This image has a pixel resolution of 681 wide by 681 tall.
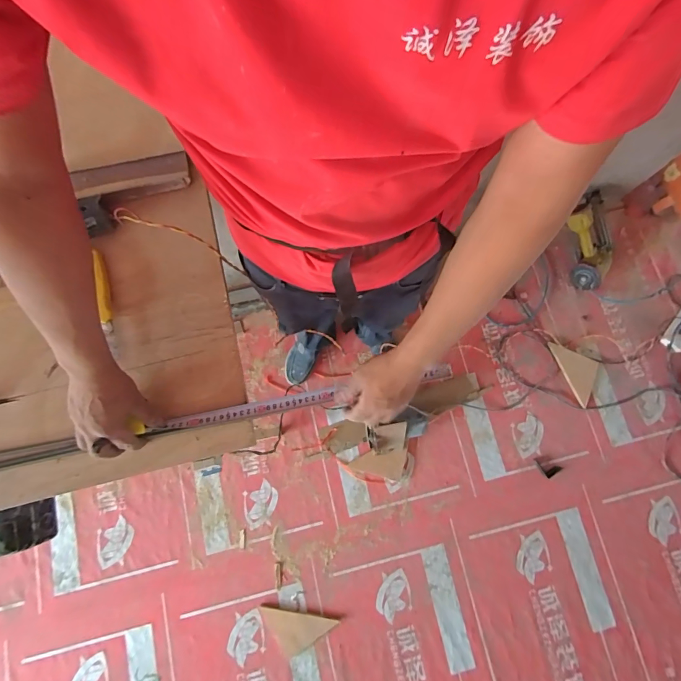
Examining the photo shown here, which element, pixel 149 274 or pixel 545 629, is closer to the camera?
pixel 149 274

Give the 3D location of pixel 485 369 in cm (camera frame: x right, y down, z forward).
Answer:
(55.9, 11.1, 146.6)

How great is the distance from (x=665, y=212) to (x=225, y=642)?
232.9 centimetres

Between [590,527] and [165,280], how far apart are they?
1554 mm

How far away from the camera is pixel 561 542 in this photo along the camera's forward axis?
1.309 m

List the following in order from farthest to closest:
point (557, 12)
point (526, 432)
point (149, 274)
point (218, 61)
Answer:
point (526, 432), point (149, 274), point (218, 61), point (557, 12)

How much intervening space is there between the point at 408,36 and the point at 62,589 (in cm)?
167.8

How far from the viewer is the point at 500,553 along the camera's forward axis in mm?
1304

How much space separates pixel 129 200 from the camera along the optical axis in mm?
637

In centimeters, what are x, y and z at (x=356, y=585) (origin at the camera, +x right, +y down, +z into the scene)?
(5.4, 81.2, 125.3)

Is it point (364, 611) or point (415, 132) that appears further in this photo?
point (364, 611)

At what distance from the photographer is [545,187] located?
32.7 centimetres

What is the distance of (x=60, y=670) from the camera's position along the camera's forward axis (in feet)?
3.783

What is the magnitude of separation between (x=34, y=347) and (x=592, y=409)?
1697 mm

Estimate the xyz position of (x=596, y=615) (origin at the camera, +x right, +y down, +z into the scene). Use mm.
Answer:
(844, 905, 1249)

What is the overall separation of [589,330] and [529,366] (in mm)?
300

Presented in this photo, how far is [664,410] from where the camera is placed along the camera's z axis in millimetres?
1467

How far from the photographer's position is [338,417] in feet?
4.606

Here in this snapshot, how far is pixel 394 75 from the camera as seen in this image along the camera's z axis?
220 millimetres

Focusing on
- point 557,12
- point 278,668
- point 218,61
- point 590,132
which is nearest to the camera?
point 557,12

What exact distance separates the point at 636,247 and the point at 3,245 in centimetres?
207.7

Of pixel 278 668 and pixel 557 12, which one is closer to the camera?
pixel 557 12

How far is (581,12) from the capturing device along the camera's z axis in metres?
0.190
